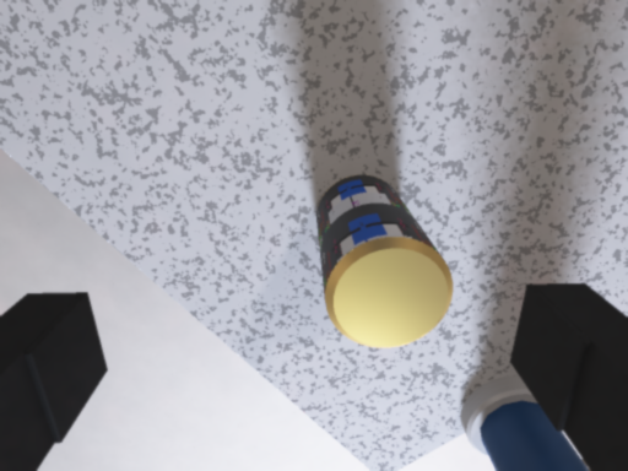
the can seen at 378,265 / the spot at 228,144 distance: 15.5 cm
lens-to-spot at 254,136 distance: 29.4 cm
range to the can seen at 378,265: 20.0 cm
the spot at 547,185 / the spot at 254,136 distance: 22.4 cm
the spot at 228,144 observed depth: 29.5 cm
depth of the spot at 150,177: 30.3 cm
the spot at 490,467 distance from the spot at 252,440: 79.7 cm
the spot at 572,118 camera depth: 29.6 cm
